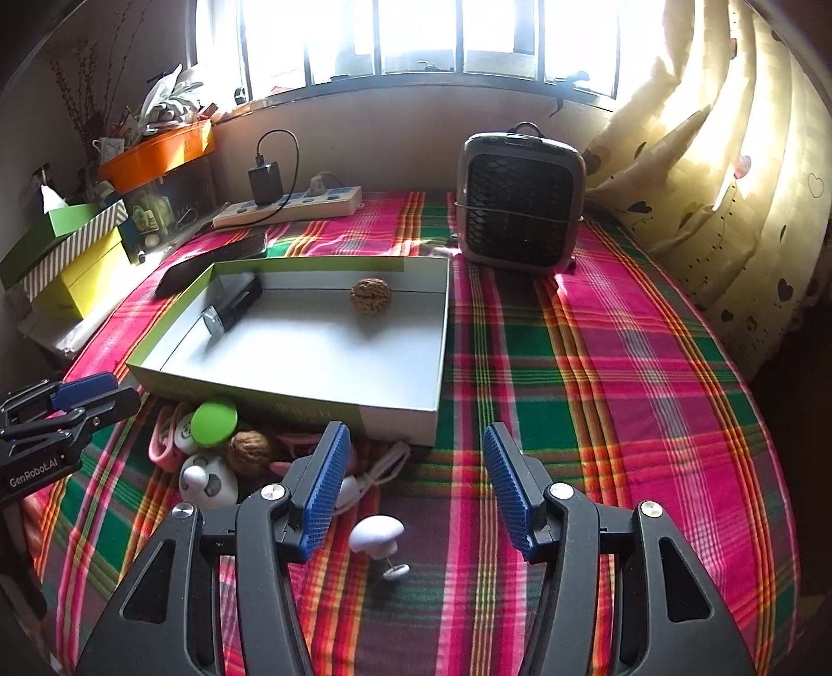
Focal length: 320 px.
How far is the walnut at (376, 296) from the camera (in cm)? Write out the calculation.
Actual size: about 3.1 cm
Edge pixels: (350, 296), (391, 296)
Apparent size = 391 - 350 = 41 px
Depth = focal length * actual size / apparent size = 320 * 3.1 / 41 = 24.2 cm
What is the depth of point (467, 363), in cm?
21.7
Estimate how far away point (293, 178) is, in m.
0.54
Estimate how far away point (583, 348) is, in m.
0.22
